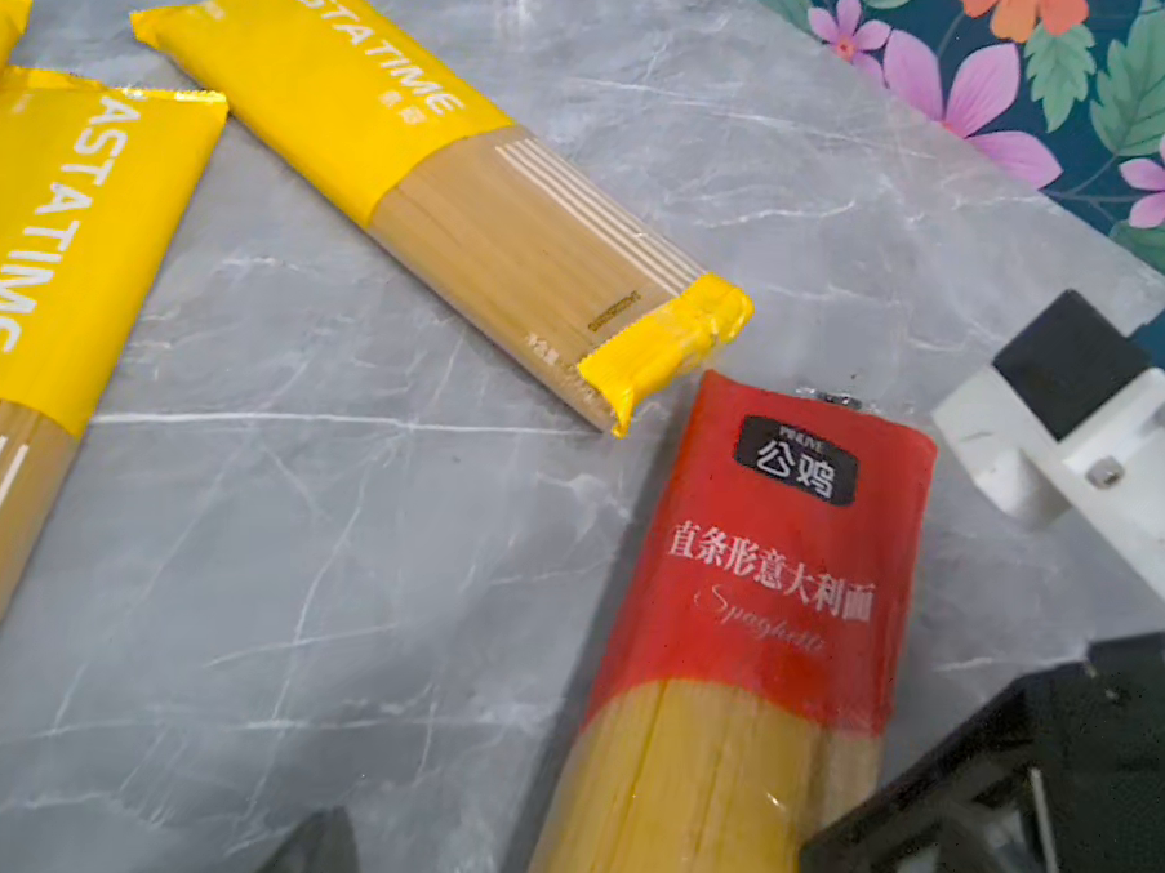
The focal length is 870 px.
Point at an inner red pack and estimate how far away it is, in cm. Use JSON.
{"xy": [766, 601], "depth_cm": 24.6}
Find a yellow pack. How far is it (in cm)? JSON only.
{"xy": [501, 225], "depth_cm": 32.1}
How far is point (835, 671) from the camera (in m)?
0.24
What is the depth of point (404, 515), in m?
0.28
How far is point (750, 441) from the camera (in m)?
0.28
